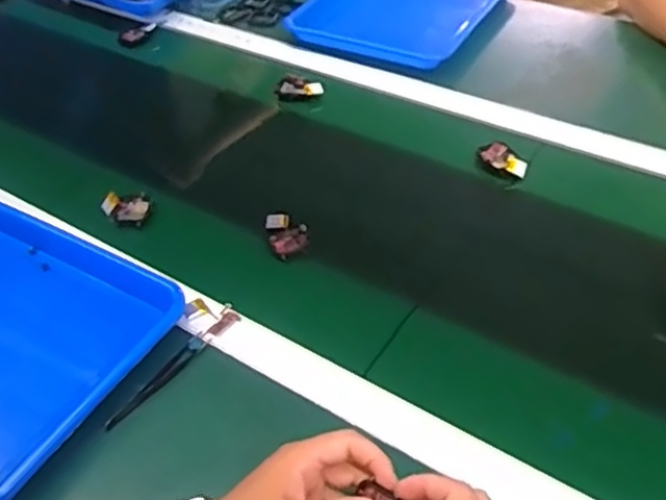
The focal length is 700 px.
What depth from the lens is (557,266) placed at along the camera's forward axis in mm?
1243

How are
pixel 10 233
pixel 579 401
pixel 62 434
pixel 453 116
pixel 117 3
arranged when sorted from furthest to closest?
pixel 117 3 > pixel 453 116 > pixel 10 233 > pixel 579 401 > pixel 62 434

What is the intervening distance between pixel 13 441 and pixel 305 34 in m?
0.664

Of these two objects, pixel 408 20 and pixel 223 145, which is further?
pixel 223 145

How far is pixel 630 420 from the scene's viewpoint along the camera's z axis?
561 millimetres

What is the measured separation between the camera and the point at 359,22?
103.2cm

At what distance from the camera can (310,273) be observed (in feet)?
2.212

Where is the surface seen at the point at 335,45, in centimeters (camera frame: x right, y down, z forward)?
(0.2, -27.8, 97.0)

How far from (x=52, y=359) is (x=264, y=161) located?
811 mm

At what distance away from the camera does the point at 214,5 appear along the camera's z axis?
108.8 centimetres

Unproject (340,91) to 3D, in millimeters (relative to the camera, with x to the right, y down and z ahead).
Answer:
(9, -199, 895)

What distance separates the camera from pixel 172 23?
103.9cm

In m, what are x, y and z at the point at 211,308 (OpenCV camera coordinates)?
(-0.111, 0.054, 0.634)

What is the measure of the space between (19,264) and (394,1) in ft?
2.292

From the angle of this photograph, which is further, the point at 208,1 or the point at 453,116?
the point at 208,1

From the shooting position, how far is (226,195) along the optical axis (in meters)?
1.376

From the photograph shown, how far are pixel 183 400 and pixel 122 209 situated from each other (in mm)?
248

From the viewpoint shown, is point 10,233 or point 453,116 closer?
point 10,233

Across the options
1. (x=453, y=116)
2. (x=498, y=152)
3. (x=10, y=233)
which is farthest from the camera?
(x=453, y=116)

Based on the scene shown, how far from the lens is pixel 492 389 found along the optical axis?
1.927 feet

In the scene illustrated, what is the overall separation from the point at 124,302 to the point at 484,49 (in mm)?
633

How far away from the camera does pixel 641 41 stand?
989 mm

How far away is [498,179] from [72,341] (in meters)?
0.472
